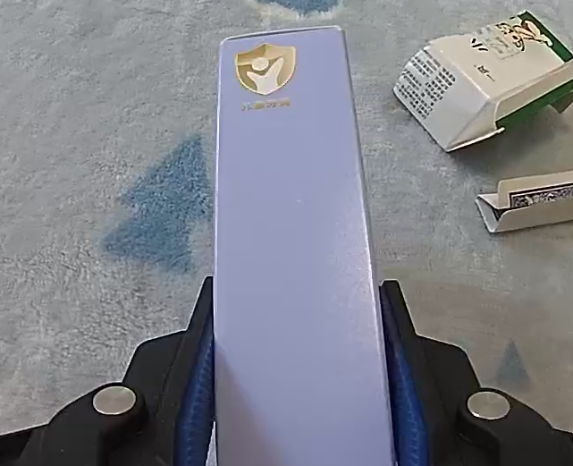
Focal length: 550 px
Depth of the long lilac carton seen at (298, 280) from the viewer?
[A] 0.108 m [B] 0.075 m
A

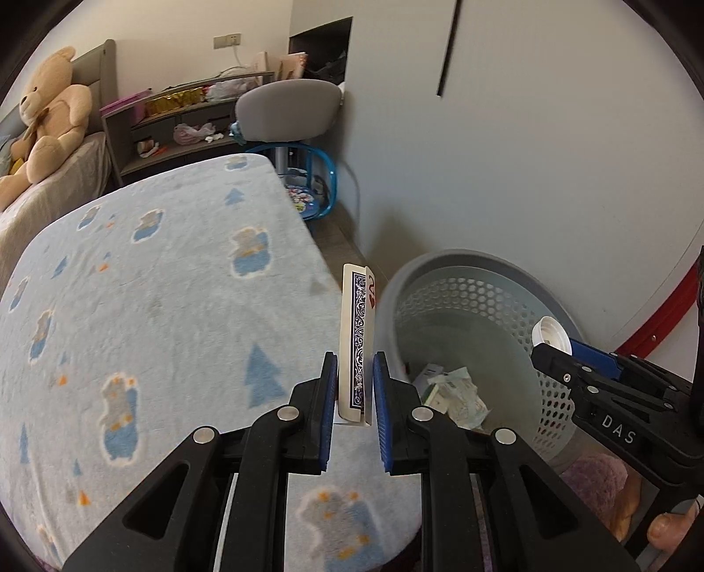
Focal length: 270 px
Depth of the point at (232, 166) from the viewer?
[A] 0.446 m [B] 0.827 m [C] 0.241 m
A

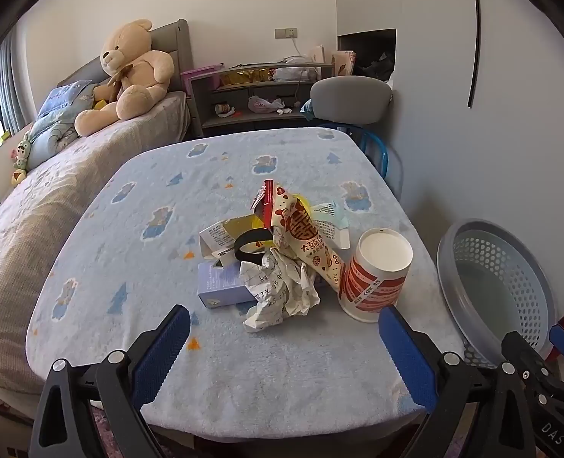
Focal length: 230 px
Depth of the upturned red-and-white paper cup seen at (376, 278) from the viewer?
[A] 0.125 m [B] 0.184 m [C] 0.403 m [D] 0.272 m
B

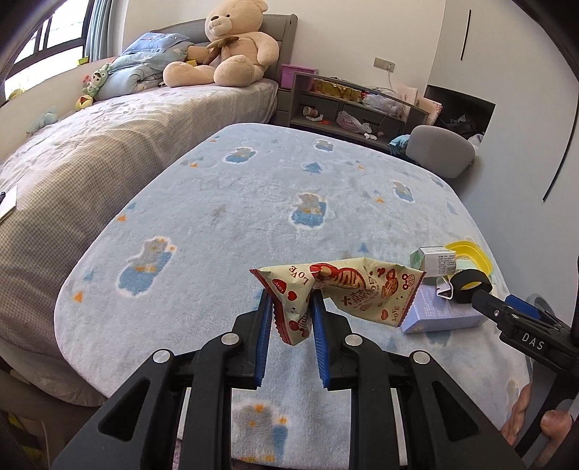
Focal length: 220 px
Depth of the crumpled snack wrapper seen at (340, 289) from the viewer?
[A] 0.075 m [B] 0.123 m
B

